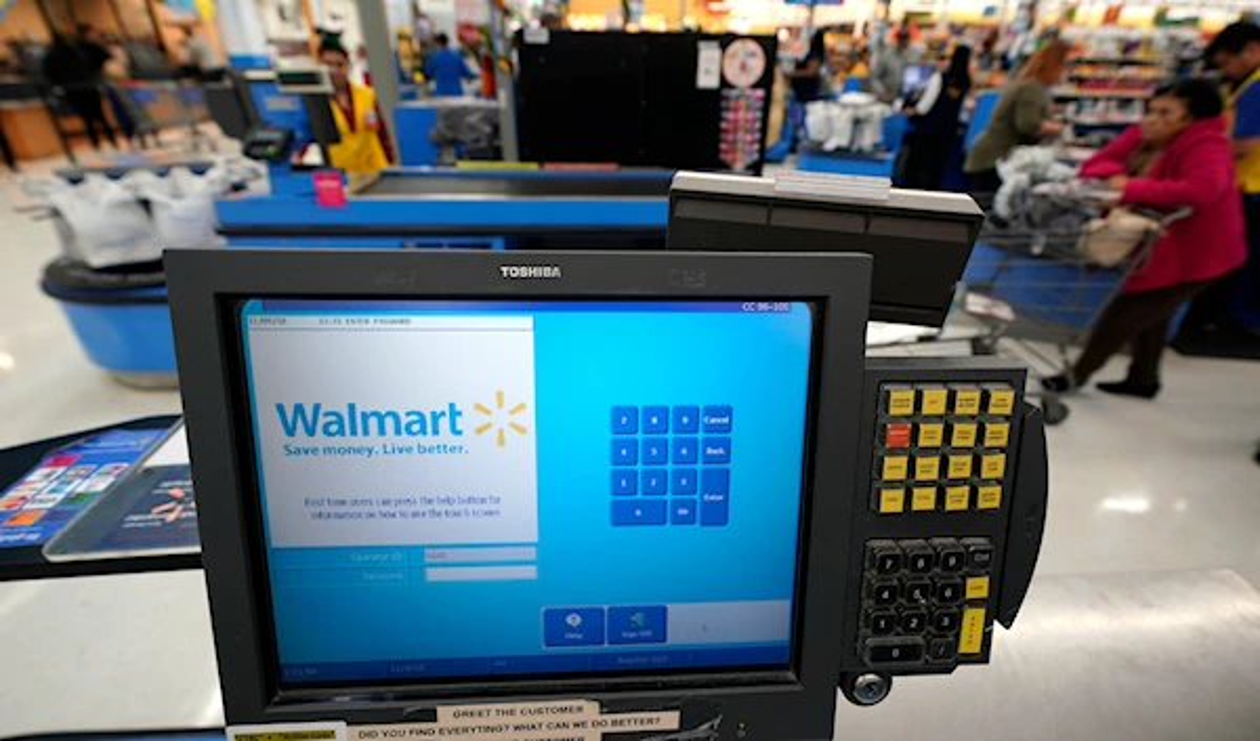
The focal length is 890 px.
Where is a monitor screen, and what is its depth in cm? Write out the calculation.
Position in the image: (530, 483)
Endpoints: (261, 488), (803, 483)
Span in pixels = sqrt((803 - 261)^2 + (488 - 483)^2) = 542 px
Physical span ≈ 28.7 cm
Depth = focal length * physical span / span in pixels = 890 * 28.7 / 542 = 47.1 cm
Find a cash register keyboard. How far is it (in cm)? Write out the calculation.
Position in the image: (935, 515)
Endpoints: (914, 670), (952, 370)
Span in pixels = sqrt((952 - 914)^2 + (670 - 370)^2) = 302 px
Physical span ≈ 17.2 cm
Depth = focal length * physical span / span in pixels = 890 * 17.2 / 302 = 50.7 cm
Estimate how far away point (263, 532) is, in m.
0.467
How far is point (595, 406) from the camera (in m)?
0.463
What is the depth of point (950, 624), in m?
0.512
